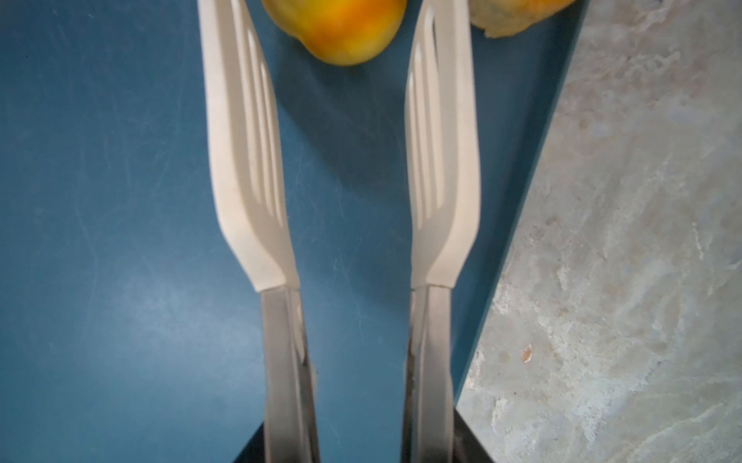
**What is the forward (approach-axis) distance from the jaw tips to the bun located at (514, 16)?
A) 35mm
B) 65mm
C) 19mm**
B) 65mm

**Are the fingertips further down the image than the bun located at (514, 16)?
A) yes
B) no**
A) yes

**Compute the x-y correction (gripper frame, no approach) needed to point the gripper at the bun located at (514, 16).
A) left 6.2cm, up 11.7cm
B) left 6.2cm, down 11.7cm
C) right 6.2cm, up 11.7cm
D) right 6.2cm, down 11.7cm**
C) right 6.2cm, up 11.7cm

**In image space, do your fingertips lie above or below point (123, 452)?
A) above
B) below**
A) above

